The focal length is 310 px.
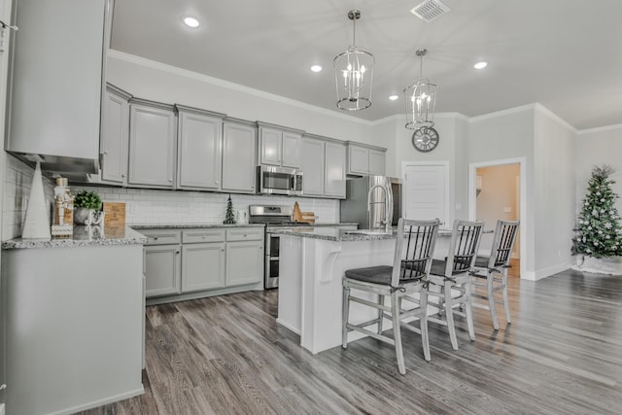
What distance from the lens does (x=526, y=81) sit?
4398 millimetres

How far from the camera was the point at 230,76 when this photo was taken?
14.3 feet

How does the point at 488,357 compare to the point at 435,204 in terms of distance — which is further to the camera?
the point at 435,204

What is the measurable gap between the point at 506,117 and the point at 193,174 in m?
5.32

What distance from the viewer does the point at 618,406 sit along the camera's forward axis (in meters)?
1.75

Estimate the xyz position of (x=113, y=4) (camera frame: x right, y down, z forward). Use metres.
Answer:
(-1.76, -1.80, 2.79)

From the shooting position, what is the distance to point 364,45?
11.7 feet

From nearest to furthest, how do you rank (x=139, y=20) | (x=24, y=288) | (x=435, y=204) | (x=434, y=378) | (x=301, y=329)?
(x=24, y=288), (x=434, y=378), (x=301, y=329), (x=139, y=20), (x=435, y=204)

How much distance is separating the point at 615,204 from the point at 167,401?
27.2ft

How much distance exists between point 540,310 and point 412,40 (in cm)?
331

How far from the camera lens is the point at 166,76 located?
4.07 metres

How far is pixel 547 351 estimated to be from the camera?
2.43 m

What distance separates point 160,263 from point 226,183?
1321mm

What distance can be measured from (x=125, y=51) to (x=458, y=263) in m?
4.27

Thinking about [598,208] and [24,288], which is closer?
[24,288]

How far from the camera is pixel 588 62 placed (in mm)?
3863

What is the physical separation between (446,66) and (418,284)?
3119mm

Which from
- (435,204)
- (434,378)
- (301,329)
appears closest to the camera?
(434,378)

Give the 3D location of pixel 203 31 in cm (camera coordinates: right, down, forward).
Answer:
(-113, -185, 330)

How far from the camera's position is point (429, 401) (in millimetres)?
1756

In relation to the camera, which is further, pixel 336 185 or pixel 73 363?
pixel 336 185

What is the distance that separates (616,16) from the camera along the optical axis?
2988 millimetres

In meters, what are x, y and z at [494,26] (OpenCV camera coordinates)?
(1.85, -1.82, 3.18)
